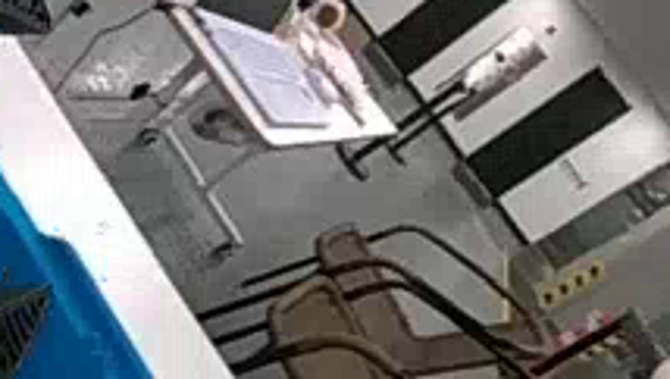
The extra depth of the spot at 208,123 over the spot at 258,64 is 0.9 feet.
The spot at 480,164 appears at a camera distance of 30.2 feet.
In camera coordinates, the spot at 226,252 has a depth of 7.5 feet.
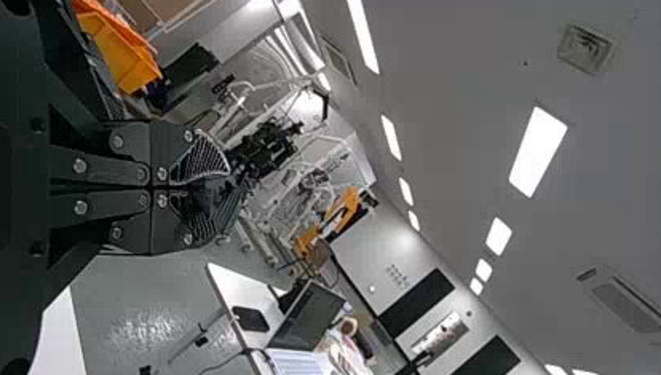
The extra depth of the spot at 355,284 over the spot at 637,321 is 15.8 feet.
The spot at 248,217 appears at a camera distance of 16.1 feet.
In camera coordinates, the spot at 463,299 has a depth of 26.7 feet.
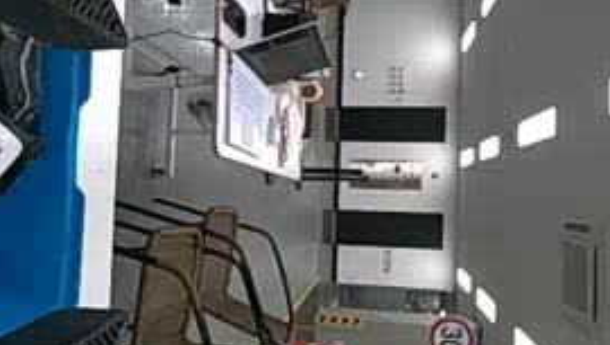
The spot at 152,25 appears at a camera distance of 7.8 feet.
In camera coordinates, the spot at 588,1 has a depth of 13.3 feet.
